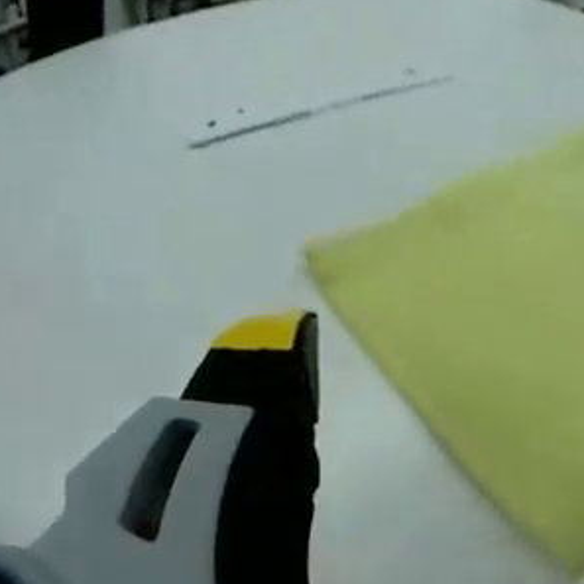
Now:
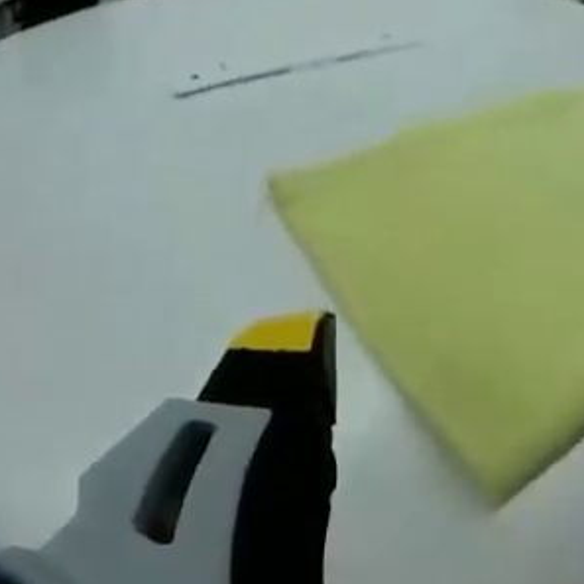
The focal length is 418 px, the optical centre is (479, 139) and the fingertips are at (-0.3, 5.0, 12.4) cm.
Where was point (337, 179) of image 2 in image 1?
[376, 246]
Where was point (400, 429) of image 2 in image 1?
[440, 479]
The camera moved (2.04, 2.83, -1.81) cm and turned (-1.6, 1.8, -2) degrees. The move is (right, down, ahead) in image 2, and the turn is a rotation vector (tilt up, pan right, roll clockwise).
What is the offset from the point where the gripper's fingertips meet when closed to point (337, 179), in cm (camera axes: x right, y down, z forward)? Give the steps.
In image 1: (376, 246)
Lens distortion: small
With the camera's turn undone = (376, 246) rotated by (1.6, -1.8, 2) degrees = (359, 231)
Shift in y = 231 − 179 = 52 px
Pixels from centre = 231 − 139 = 92 px
Depth = (focal length × move down − pixels from centre × move ahead) ÷ shift = (418 × 2.83 − 92 × (-1.81)) ÷ 52 = (1182.94 − (-166.52)) ÷ 52 = 1349.46 ÷ 52 = 26.0 cm
Right of the camera ≈ -9.3 cm
Down from the camera ≈ 2.6 cm
From the fingertips = (right, down, depth) − fingertips = (-9.3, 2.6, 26.0) − (-0.3, 5.0, 12.4) = (-9.0, -2.4, 13.6) cm
If I closed now, would that point be between the fingertips? no
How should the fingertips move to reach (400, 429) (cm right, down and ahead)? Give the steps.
In image 1: (440, 479)
Lens distortion: too large to triangulate
Estimated depth ≈ 13.2 cm
Right of the camera ≈ -3.1 cm
Down from the camera ≈ 11.3 cm
From the fingertips = (right, down, depth) − fingertips = (-3.1, 11.3, 13.2) − (-0.3, 5.0, 12.4) = (-2.8, 6.3, 0.8) cm
If I closed now, would that point be between the fingertips? no
